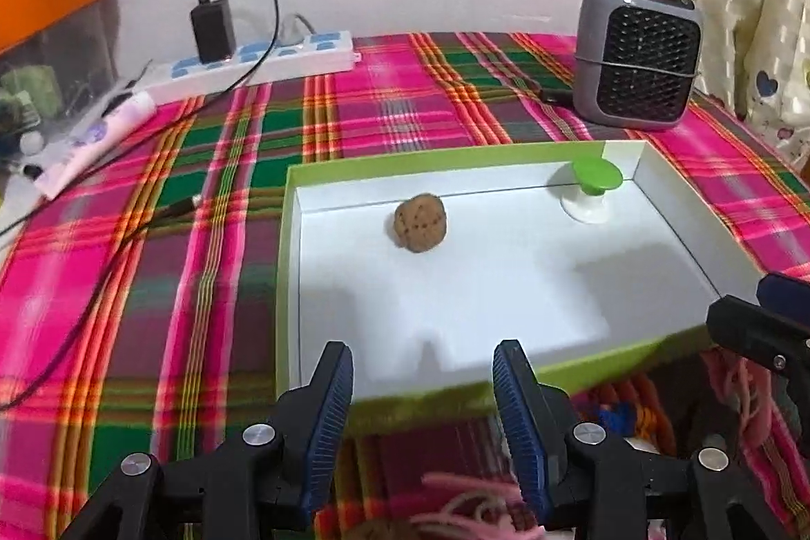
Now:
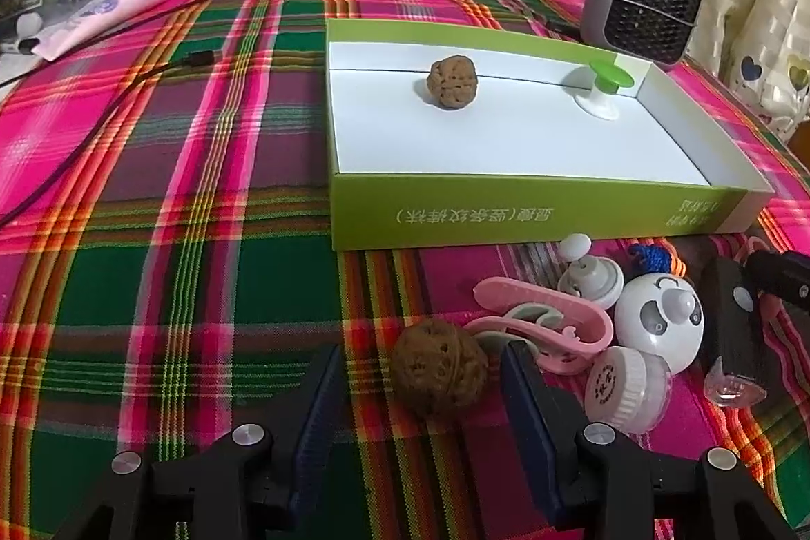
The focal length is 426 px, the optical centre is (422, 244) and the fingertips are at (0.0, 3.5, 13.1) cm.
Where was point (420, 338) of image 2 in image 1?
out of view
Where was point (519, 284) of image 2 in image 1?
[462, 479]
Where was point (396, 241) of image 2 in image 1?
[357, 430]
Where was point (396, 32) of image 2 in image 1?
[359, 170]
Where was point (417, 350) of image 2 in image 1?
out of view
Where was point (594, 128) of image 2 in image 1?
[580, 243]
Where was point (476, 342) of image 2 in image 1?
[416, 536]
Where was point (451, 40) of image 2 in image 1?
[420, 166]
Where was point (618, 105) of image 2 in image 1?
[611, 200]
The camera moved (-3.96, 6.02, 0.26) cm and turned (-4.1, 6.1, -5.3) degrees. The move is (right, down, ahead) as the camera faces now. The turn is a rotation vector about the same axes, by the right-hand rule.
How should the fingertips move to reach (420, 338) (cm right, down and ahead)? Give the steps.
In image 1: out of view, so can't triangulate
Depth by eye ≈ 11.2 cm
Right of the camera = (x - centre x) * depth / focal length = (420 - 422) * 11.2 / 426 = -0.1 cm
Down from the camera = (y - centre y) * depth / focal length = (338 - 244) * 11.2 / 426 = 2.5 cm
From the fingertips = (right, down, depth) - fingertips = (-0.1, 2.5, 11.2) - (0.0, 3.5, 13.1) = (-0.1, -1.0, -1.9) cm
Would closing now pinch that exact spot? maybe
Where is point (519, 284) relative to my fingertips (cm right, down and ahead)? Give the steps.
In image 1: (462, 479)
Lens distortion: too large to triangulate
Depth by eye ≈ 13.5 cm
Right of the camera = (x - centre x) * depth / focal length = (519 - 422) * 13.5 / 426 = 3.1 cm
Down from the camera = (y - centre y) * depth / focal length = (284 - 244) * 13.5 / 426 = 1.3 cm
From the fingertips = (right, down, depth) - fingertips = (3.1, 1.3, 13.5) - (0.0, 3.5, 13.1) = (3.1, -2.2, 0.4) cm
Would closing now pinch that exact spot? no
